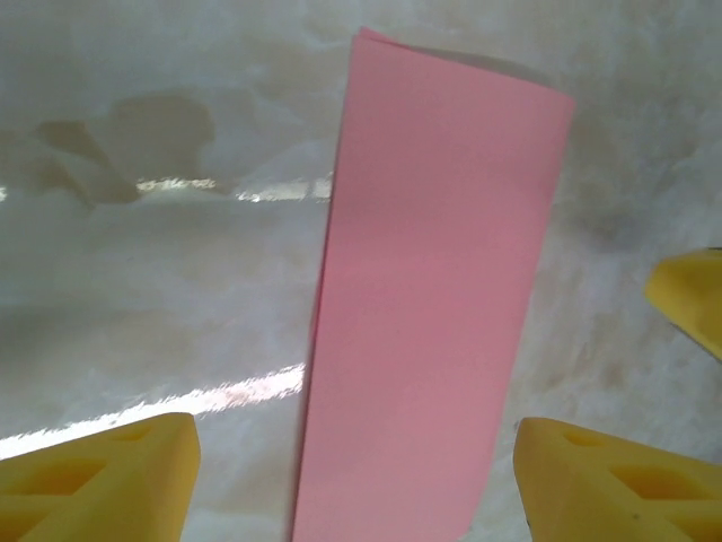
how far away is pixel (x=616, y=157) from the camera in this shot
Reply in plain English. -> From the lens, pixel (x=616, y=157) is about 222 mm away.
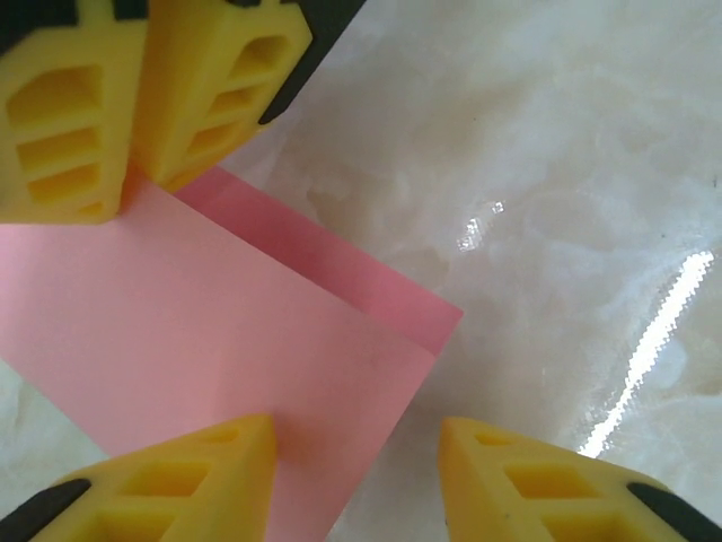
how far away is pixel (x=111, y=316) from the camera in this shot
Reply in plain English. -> From the lens, pixel (x=111, y=316) is about 106 mm away.
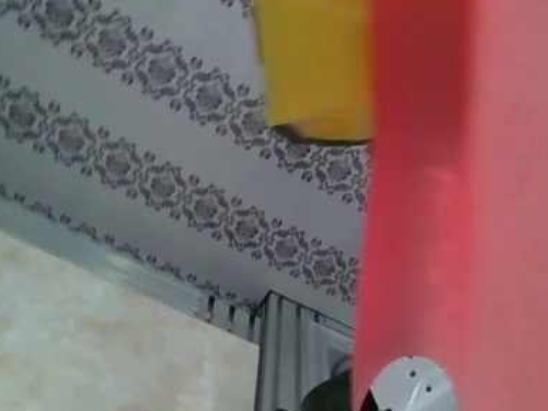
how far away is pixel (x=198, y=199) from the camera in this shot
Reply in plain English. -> From the lens, pixel (x=198, y=199) is about 709 mm away.
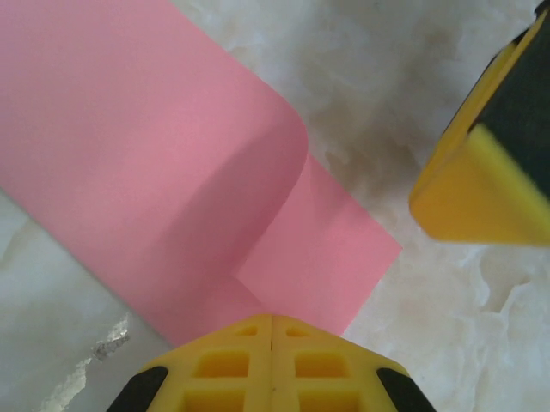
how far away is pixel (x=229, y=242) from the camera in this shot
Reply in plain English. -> From the lens, pixel (x=229, y=242) is about 132 mm away.
